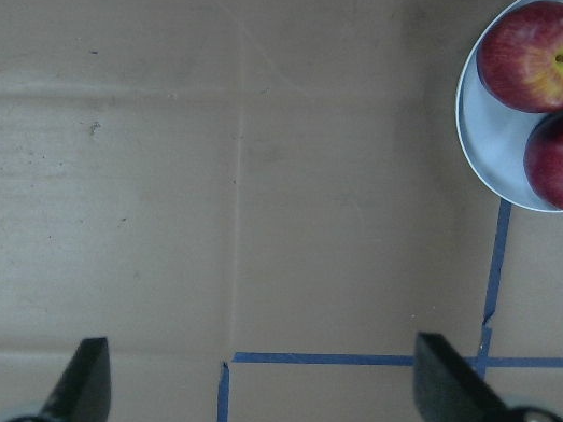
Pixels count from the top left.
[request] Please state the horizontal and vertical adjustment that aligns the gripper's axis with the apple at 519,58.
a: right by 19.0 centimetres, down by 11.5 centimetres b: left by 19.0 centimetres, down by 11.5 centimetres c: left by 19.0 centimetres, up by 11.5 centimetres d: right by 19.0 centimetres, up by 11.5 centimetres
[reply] d: right by 19.0 centimetres, up by 11.5 centimetres
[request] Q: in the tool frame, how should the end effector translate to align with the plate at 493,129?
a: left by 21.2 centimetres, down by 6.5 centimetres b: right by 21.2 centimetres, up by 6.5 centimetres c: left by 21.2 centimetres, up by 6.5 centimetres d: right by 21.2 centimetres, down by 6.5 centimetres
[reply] b: right by 21.2 centimetres, up by 6.5 centimetres
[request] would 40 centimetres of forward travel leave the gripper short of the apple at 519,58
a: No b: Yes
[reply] a: No
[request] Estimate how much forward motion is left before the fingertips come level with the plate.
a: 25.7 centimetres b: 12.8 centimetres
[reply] a: 25.7 centimetres
